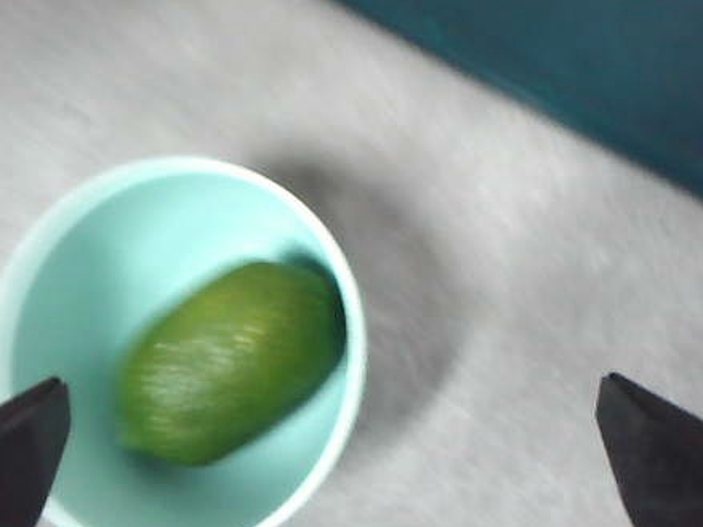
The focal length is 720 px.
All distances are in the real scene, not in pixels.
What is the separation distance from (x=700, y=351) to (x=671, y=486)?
0.512 ft

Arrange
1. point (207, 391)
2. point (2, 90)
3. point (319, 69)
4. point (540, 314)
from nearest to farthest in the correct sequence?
point (207, 391) → point (540, 314) → point (319, 69) → point (2, 90)

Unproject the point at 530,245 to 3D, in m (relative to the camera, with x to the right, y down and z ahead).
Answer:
(0.063, -0.006, 0.257)

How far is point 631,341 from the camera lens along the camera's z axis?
246mm

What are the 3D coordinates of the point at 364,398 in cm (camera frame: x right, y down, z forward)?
(0.5, 4.8, 26.3)

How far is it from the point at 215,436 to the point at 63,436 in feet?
0.358

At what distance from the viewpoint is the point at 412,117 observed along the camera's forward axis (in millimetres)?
272

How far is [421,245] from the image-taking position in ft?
0.870

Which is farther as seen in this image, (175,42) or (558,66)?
(175,42)

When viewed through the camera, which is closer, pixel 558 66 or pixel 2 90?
pixel 558 66

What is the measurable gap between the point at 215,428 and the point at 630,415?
14.7 cm

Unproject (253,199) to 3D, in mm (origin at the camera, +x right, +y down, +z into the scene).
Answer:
(-33, -22, 241)

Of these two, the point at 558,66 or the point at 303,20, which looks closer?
the point at 558,66

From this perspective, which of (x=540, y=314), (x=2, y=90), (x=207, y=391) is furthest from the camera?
(x=2, y=90)

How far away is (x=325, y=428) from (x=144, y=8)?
7.58 inches

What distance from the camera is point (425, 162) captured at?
0.882ft

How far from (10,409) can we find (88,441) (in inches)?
5.51

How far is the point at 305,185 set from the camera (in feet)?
0.911

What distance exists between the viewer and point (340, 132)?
27.7 centimetres

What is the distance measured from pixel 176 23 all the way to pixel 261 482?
0.619 feet

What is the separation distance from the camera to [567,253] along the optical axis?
0.834ft

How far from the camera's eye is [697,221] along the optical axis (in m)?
0.247

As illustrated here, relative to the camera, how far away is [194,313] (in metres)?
0.232
